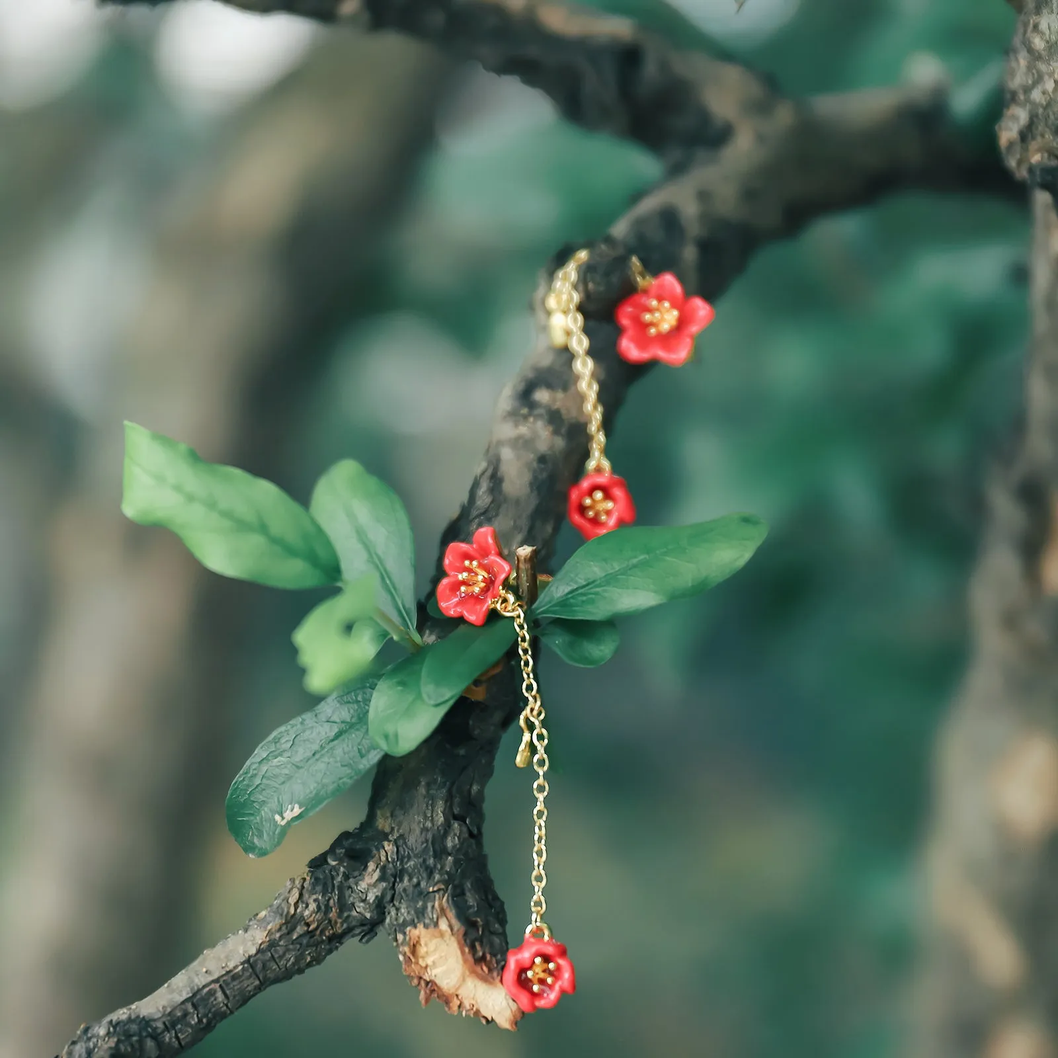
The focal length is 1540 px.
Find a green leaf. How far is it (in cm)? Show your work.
Position in the image: (649, 567)
Opposite edges: (532, 610), (765, 531)
Apparent size = √((765 − 532)² + (610 − 531)²) = 246 px
Physical size ≈ 2.5 cm
Depth = focal length × physical size ÷ apparent size = 1540 × 2.5 ÷ 246 = 15.7 cm
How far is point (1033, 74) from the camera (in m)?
0.16
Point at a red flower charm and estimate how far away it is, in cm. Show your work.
Position in the image: (660, 323)
Opposite edges: (617, 350), (703, 299)
Apparent size = √((703 − 617)² + (350 − 299)²) = 100 px
Physical size ≈ 1.2 cm
Depth = focal length × physical size ÷ apparent size = 1540 × 1.2 ÷ 100 = 18.5 cm
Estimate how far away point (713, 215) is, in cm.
20.1
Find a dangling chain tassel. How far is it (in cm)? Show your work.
Position in the image: (475, 606)
Opposite edges: (479, 530), (551, 1004)
Apparent size = √((551 − 479)² + (1004 − 530)²) = 479 px
Physical size ≈ 5.0 cm
Depth = focal length × physical size ÷ apparent size = 1540 × 5.0 ÷ 479 = 16.1 cm
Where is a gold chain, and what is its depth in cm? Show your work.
Position in the image: (539, 760)
Opposite edges: (507, 588), (545, 937)
Apparent size = √((545 − 507)² + (937 − 588)²) = 351 px
Physical size ≈ 3.7 cm
Depth = focal length × physical size ÷ apparent size = 1540 × 3.7 ÷ 351 = 16.2 cm
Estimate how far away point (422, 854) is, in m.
0.15
